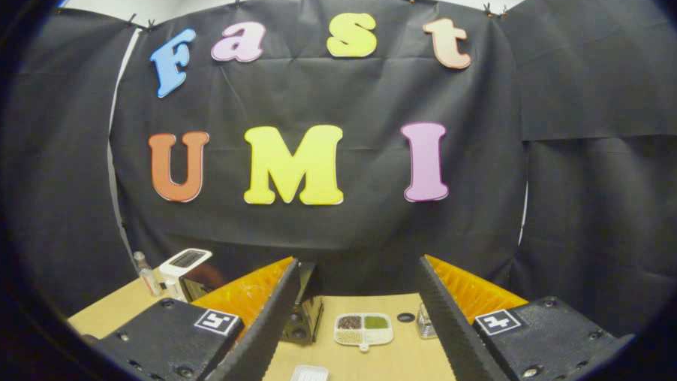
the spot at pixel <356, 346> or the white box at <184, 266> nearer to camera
the spot at pixel <356, 346>
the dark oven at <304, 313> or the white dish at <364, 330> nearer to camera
the dark oven
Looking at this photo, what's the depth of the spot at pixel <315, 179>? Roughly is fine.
approximately 83 centimetres
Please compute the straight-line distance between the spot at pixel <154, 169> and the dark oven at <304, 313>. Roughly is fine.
approximately 88 centimetres
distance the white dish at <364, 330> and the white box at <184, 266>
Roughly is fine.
approximately 60 centimetres
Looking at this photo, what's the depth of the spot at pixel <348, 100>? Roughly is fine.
approximately 79 centimetres
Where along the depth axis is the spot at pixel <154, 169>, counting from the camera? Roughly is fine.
approximately 81 centimetres
